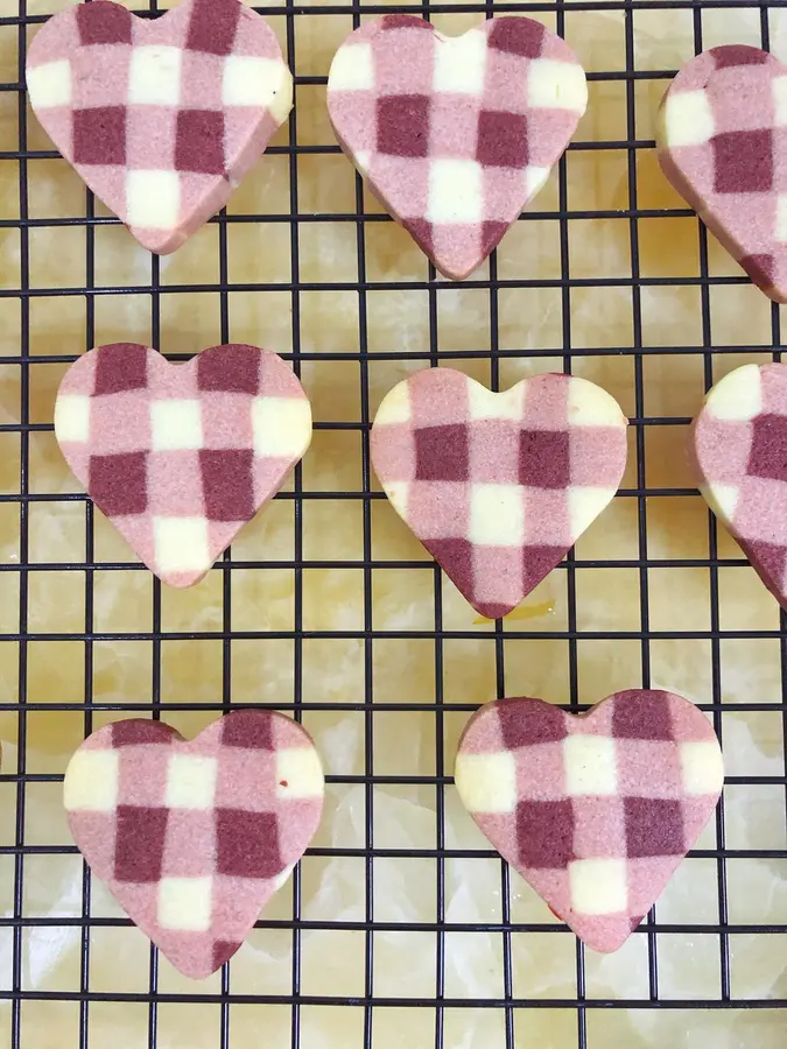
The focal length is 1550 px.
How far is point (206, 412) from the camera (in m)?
0.29
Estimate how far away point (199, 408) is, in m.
0.29
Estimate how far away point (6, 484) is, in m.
0.32
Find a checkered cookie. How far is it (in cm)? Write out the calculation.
Position in the image: (591, 801)
Edge pixels: (456, 764), (701, 829)
Size in pixels = sqrt((701 - 456)^2 + (829 - 764)^2) = 253 px
Physical size ≈ 4.7 cm
Distance from the camera = focal length * physical size / size in pixels = 1550 * 4.7 / 253 = 28.8 cm
